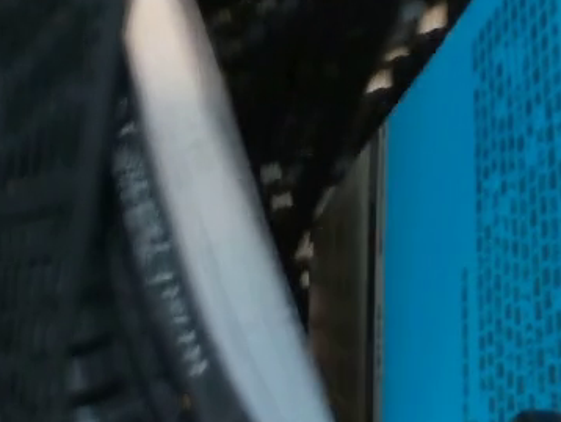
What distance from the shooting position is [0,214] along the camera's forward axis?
0.377 metres

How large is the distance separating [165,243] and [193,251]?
0.037ft

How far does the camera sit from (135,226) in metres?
0.243

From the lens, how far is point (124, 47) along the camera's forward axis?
0.232 metres

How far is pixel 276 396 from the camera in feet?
0.700

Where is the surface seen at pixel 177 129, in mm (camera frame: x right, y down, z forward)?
(-24, -19, 227)

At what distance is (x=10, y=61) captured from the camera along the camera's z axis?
0.336 meters

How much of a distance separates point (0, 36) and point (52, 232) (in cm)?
8.3

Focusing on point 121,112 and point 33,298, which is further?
point 33,298

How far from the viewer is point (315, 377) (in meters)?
0.221

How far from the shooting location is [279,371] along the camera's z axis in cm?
21.6

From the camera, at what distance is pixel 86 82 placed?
0.256 meters

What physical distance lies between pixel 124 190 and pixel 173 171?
27 millimetres

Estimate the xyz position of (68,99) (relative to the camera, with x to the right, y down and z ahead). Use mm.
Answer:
(-61, -32, 275)

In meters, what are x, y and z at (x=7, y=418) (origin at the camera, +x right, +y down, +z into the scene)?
(-0.122, 0.093, 0.423)

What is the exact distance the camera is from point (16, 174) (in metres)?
0.346

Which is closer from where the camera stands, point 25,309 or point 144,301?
point 144,301

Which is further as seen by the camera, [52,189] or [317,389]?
[52,189]

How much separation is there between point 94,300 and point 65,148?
0.153 ft

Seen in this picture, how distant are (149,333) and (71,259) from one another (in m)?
0.053

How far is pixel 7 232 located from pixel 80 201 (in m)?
0.111
